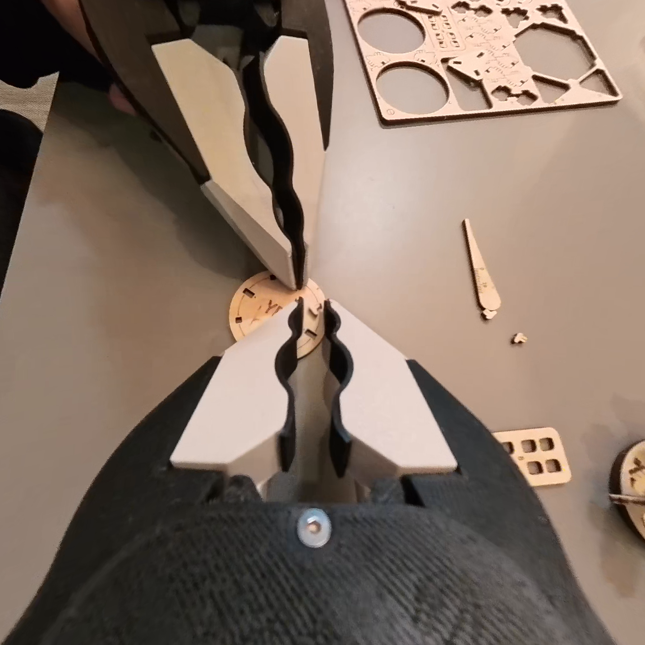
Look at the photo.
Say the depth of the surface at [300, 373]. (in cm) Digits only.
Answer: 14.8
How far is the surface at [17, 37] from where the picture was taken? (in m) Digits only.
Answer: 0.177
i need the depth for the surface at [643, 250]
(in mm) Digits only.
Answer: 187
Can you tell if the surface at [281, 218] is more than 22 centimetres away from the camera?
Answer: no
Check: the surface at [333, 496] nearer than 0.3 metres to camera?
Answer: yes
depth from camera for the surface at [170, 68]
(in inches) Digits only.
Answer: 3.8
